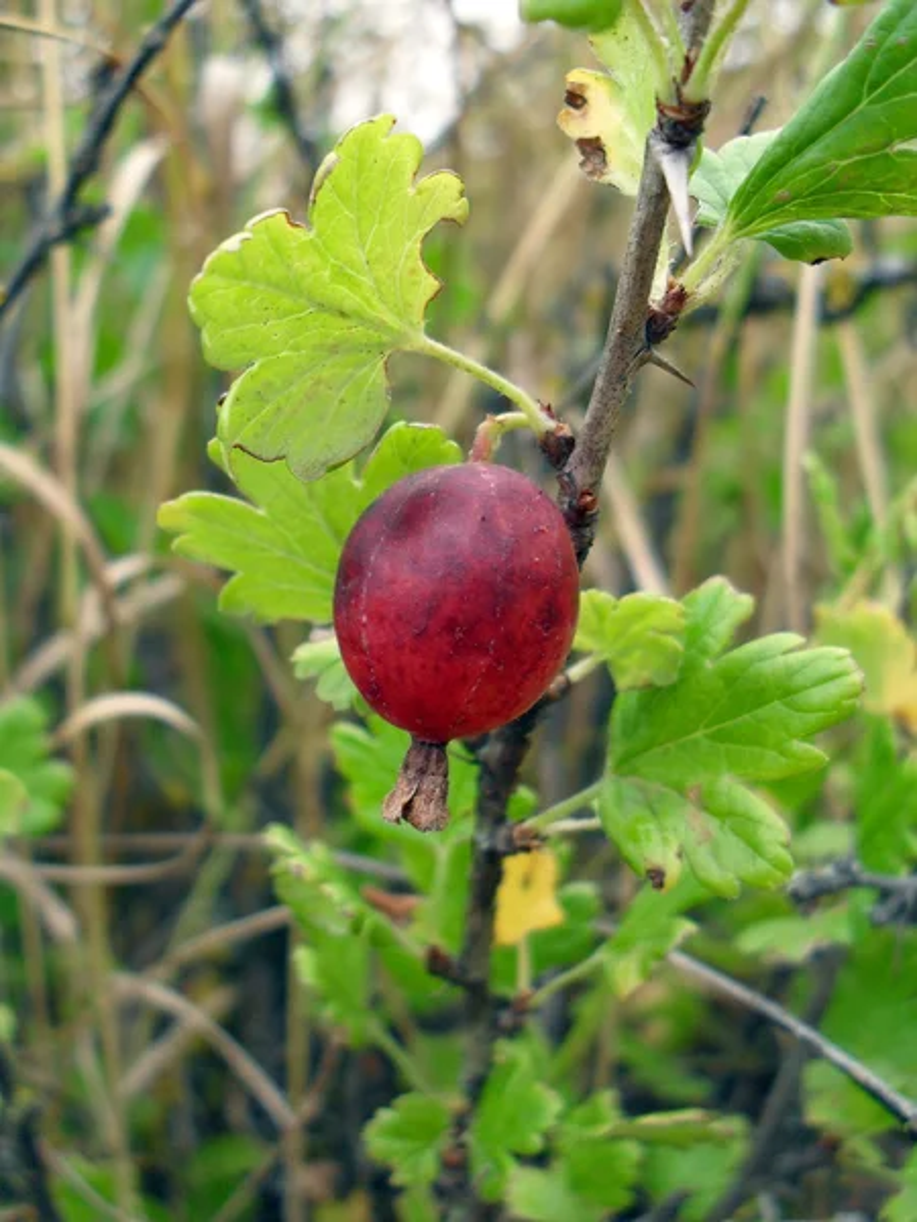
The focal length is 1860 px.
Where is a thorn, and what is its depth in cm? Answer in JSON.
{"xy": [677, 186], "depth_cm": 10.3}
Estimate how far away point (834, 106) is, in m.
0.11
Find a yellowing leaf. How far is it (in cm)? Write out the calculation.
Pixel: (614, 104)
Opposite edges: (606, 182), (624, 11)
Size in the image = sqrt((624 - 606)**2 + (182 - 11)**2) = 172 px
Real size ~ 1.1 cm
Distance = focal length * real size / size in the image = 1860 * 1.1 / 172 = 11.9 cm
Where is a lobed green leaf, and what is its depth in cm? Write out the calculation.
Pixel: (325, 302)
Opposite edges: (255, 457), (402, 135)
Size in the image = sqrt((402 - 255)**2 + (457 - 135)**2) = 354 px
Real size ~ 2.1 cm
Distance = focal length * real size / size in the image = 1860 * 2.1 / 354 = 11.0 cm
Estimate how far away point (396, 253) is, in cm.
11.2
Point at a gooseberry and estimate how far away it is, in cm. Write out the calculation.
Pixel: (453, 614)
Opposite edges: (412, 821), (486, 463)
Size in the image = sqrt((486 - 412)**2 + (821 - 463)**2) = 366 px
Real size ~ 2.2 cm
Distance = focal length * real size / size in the image = 1860 * 2.2 / 366 = 11.2 cm
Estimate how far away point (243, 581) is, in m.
0.14
